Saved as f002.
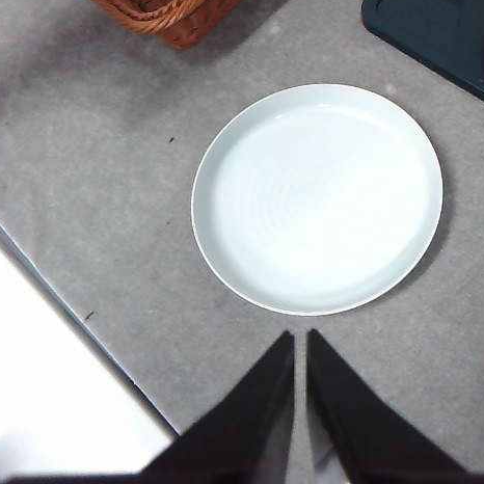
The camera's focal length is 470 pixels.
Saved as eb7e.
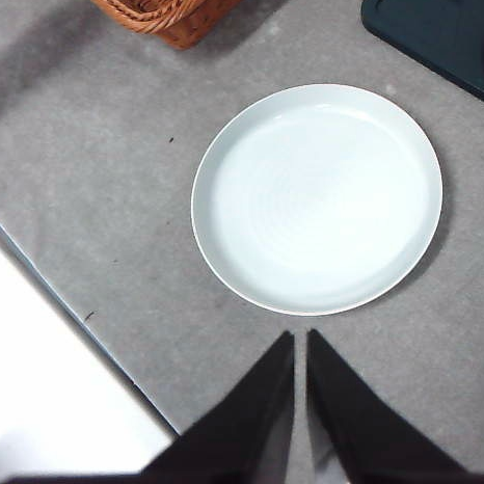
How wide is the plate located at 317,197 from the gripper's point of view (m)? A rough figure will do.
0.19
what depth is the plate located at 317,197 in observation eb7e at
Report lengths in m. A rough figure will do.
0.36
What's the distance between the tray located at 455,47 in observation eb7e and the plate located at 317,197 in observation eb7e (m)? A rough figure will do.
0.17
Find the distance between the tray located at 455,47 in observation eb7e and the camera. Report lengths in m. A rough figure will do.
0.38
